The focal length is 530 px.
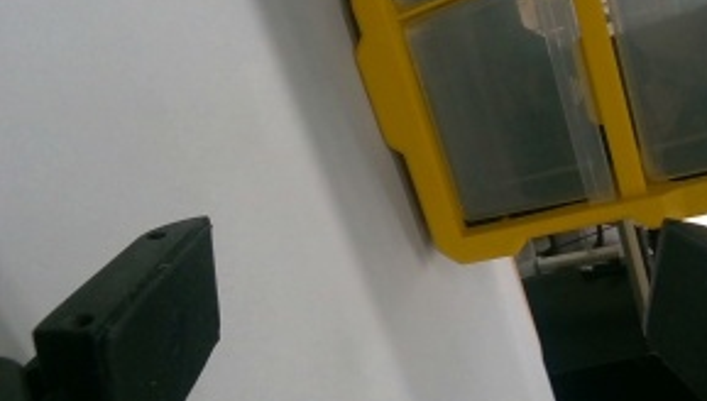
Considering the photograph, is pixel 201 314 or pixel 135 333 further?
pixel 201 314

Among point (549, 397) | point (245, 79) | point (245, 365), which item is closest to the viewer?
point (245, 365)

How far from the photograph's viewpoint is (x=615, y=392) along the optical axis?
2.425m

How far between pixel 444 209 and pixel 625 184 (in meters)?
0.092

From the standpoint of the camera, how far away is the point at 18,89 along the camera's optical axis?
0.120 metres

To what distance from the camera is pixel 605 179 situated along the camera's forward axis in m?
0.256

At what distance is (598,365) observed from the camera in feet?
8.395

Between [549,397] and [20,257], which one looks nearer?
[20,257]

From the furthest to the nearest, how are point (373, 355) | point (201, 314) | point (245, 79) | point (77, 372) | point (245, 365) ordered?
point (373, 355) > point (245, 79) > point (245, 365) > point (201, 314) > point (77, 372)

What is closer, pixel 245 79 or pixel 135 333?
pixel 135 333

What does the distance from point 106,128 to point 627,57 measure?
0.737 ft

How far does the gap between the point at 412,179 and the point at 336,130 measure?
0.080 metres

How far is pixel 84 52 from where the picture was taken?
0.450ft

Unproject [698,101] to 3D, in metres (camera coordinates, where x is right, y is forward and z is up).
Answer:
(0.161, 0.241, 0.046)

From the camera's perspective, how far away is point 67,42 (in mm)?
134

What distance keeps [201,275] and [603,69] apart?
22.3cm

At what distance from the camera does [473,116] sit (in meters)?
0.277

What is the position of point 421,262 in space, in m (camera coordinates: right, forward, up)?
(0.039, 0.298, -0.035)

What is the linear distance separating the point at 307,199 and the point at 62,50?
0.100 meters

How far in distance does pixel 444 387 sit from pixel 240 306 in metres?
0.163

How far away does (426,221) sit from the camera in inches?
11.61

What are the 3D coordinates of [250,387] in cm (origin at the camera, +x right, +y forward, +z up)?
(-3.1, 16.0, -5.7)

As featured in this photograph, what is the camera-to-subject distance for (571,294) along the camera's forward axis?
111.57 inches
